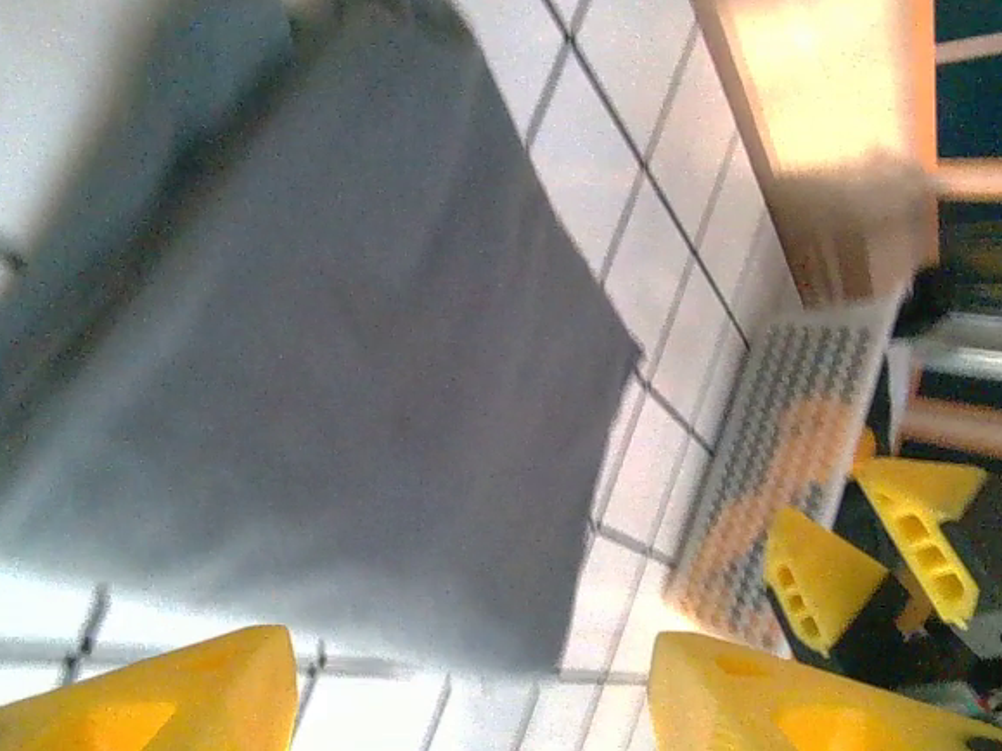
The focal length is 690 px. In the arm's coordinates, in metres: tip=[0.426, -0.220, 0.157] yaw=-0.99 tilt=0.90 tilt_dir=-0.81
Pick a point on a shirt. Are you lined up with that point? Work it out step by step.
Shirt: at (310, 338)
Where the gripper would land, going straight down: (80, 454)
Error right in the picture: about 0.068 m
Error up in the picture: about 0.019 m
Picture right, in the arm's axes = (cos(yaw), sin(yaw)) = (cos(-0.99), sin(-0.99)) = (0.549, -0.836)
Picture up, in the arm's axes = (-sin(yaw), cos(yaw)) = (0.836, 0.549)
Move = error right * picture right + error up * picture up = 0.068 * (0.549, -0.836) + 0.019 * (0.836, 0.549) = (0.053, -0.046) m
Target = tip + move = (0.426, -0.220) + (0.053, -0.046) = (0.479, -0.266) m
Length of the move = sqrt(0.053^2 + (-0.046)^2) = 0.070 m
Lined up (within 0.02 m)? 0.070 >= 0.02, so no
